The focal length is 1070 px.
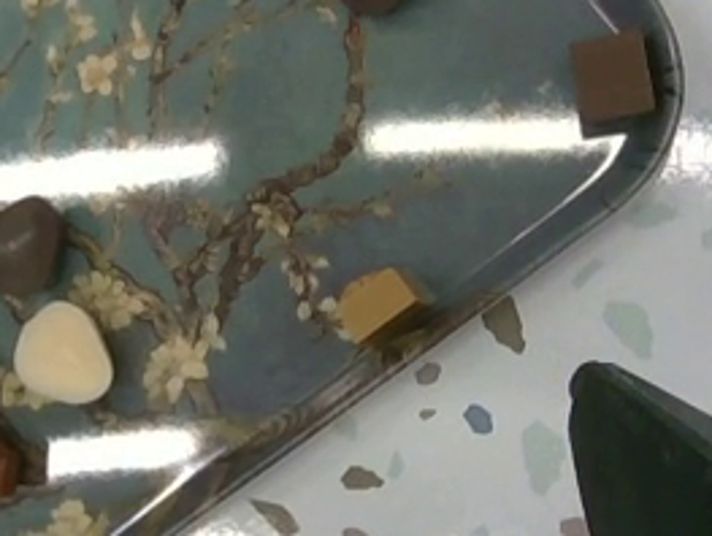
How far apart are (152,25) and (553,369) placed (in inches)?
6.79

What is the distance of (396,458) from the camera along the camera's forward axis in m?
0.34

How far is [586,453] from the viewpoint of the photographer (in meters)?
0.14

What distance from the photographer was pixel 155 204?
35.2 centimetres

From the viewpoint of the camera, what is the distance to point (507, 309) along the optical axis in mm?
331

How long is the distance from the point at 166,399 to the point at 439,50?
143 millimetres

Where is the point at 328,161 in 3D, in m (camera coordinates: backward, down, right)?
(-0.339, -0.034, -0.009)

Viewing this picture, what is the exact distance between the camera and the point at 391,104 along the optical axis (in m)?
0.34

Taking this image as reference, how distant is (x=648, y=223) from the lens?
322mm

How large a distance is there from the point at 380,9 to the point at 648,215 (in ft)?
0.33

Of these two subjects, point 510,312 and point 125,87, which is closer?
point 510,312

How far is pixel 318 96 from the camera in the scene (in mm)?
341

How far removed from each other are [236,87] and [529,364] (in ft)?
0.42

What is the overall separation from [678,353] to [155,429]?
166 millimetres

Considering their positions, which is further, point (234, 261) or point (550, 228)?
point (234, 261)

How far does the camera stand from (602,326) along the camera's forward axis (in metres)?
0.32

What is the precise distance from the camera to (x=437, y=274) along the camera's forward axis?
33.1cm

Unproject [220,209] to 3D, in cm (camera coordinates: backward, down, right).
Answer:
(-34.7, -1.9, -4.5)

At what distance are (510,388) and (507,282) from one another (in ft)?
0.12

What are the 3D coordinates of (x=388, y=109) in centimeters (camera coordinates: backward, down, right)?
(-33.6, -5.0, 1.0)
